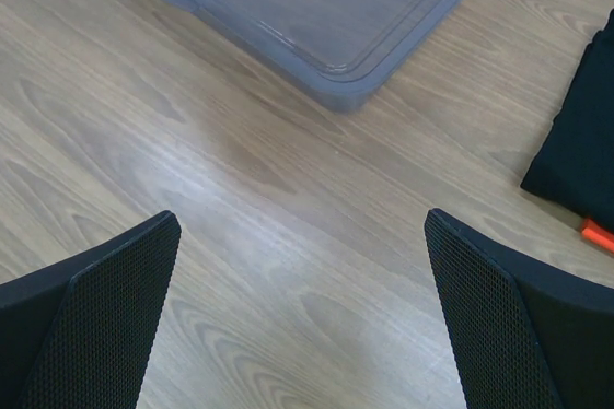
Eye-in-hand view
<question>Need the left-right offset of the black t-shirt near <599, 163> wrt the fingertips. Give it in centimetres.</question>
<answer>23.5cm to the right</answer>
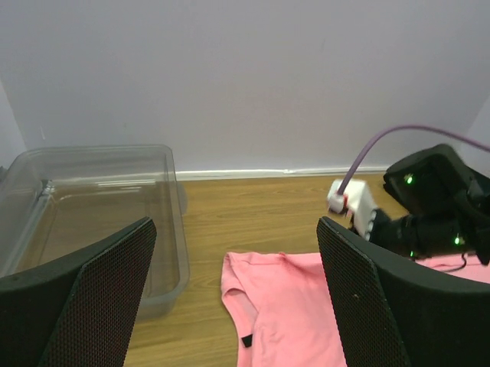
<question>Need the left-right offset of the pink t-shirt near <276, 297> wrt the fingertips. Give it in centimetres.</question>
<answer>5.5cm to the right</answer>
